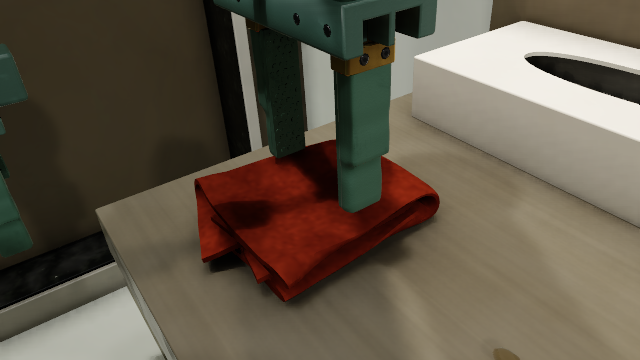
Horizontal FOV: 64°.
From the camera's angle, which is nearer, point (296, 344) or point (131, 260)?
point (296, 344)

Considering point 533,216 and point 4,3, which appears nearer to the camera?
point 533,216

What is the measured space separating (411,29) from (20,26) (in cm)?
64.7

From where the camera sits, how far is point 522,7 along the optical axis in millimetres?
437

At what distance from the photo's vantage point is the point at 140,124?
82.0 cm

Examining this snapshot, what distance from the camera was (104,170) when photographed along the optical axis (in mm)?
819

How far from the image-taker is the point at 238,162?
36.5 centimetres

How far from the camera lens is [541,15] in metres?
0.425

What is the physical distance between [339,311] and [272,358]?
0.039 m

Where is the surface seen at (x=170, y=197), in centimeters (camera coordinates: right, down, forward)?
(-9.7, 1.1, 33.3)

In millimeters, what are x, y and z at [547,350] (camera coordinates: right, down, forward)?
(98, 73, 220)

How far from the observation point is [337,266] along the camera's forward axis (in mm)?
260

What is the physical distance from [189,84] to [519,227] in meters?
0.664

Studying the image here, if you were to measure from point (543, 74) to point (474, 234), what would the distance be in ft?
0.425

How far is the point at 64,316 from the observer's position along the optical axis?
2.574 ft

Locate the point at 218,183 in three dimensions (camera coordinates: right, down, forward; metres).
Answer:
(-0.058, 0.002, 0.293)

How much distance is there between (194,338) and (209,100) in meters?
0.681

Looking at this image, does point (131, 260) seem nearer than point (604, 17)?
Yes

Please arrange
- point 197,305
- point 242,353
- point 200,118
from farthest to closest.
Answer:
1. point 200,118
2. point 197,305
3. point 242,353

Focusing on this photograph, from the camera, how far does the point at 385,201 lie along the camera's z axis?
274mm

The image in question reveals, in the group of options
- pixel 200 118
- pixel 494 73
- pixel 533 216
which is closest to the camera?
pixel 533 216

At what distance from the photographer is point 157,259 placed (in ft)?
0.929

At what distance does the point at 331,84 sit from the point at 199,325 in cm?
60.1
